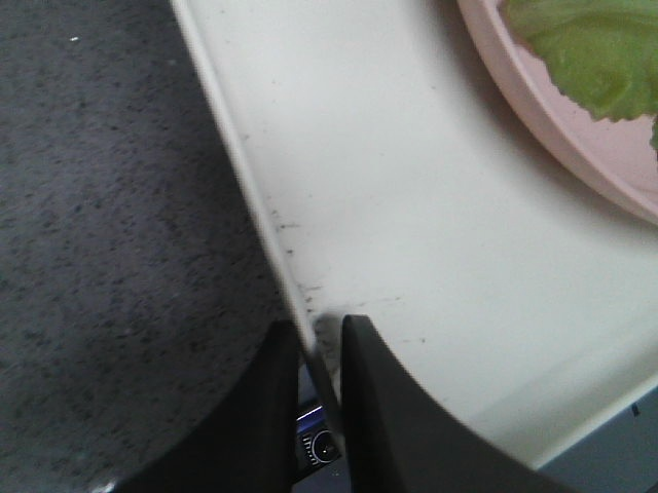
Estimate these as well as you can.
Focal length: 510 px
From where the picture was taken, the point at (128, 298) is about 21.7cm away.
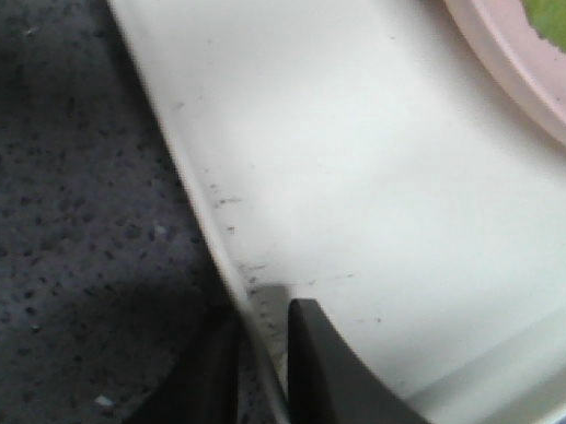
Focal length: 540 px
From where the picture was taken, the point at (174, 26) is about 12.6cm away.
